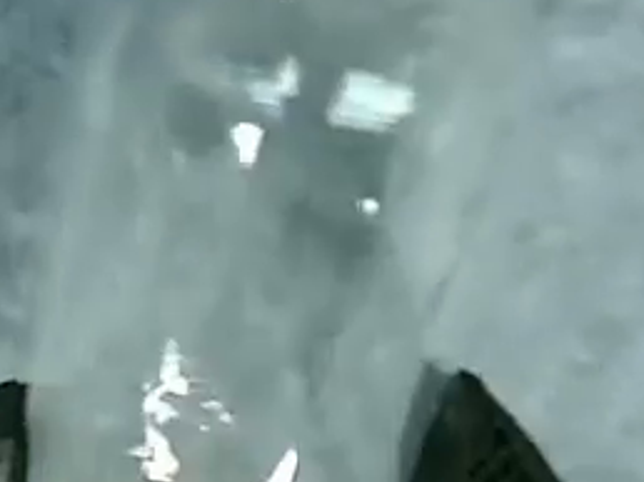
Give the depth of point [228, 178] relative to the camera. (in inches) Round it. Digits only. 5
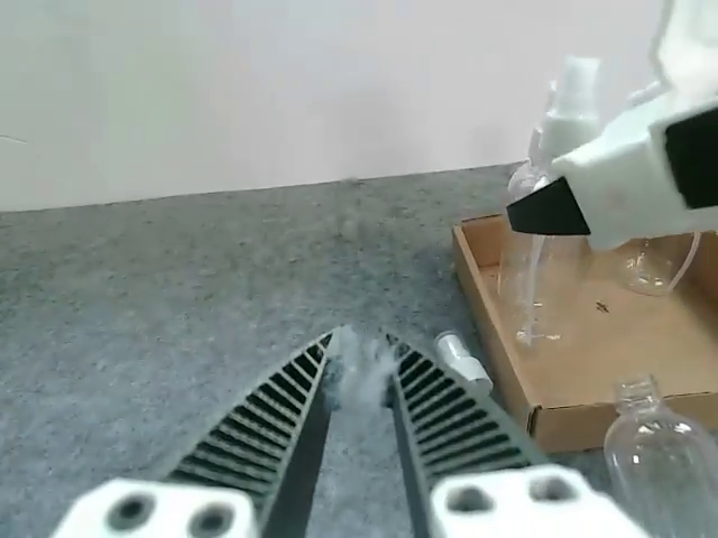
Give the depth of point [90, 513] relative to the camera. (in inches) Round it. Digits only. 3
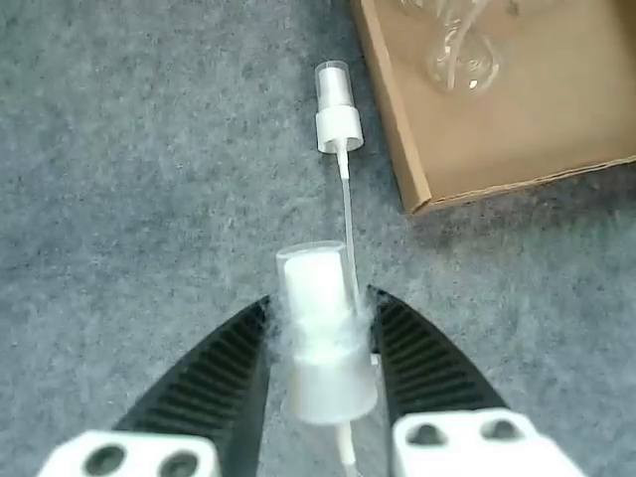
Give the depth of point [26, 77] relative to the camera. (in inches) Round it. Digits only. 10
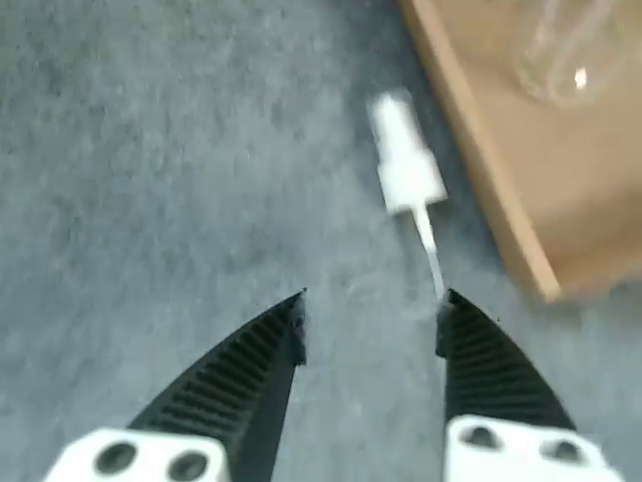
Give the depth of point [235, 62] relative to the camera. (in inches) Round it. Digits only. 7
